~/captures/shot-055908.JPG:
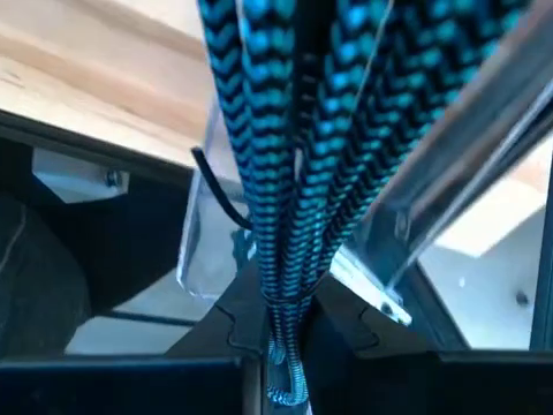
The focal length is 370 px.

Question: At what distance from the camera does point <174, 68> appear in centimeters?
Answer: 24.4

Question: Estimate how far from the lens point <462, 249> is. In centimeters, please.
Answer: 45.0

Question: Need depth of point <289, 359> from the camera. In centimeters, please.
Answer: 8.8

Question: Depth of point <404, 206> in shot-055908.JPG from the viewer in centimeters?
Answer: 36.9

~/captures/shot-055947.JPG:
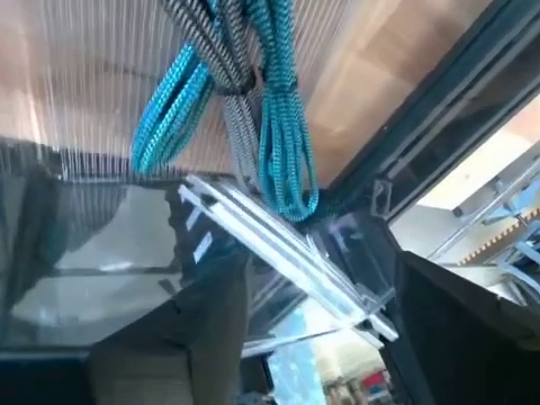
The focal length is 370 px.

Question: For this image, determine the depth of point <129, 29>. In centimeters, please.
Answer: 14.7

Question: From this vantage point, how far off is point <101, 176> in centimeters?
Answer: 19.9

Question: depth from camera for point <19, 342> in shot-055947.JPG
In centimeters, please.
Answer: 20.9

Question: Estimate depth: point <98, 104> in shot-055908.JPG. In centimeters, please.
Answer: 25.0

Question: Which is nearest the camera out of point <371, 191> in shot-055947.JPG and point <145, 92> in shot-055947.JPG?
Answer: point <145, 92> in shot-055947.JPG

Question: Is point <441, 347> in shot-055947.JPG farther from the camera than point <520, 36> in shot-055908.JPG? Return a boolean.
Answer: false

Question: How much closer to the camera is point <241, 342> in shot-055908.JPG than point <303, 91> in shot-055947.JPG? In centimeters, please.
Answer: 13.6

